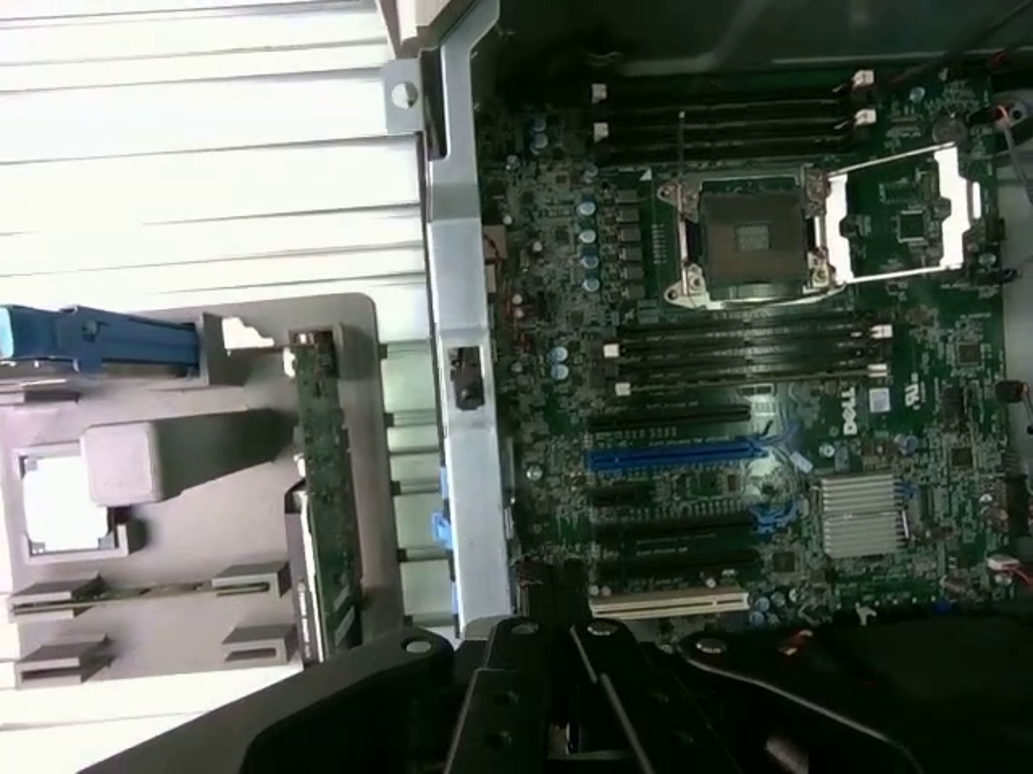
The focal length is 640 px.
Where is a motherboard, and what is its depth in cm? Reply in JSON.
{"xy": [744, 273], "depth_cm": 34.9}
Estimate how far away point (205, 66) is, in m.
0.356
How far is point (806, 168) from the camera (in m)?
0.348
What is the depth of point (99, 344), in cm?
24.1
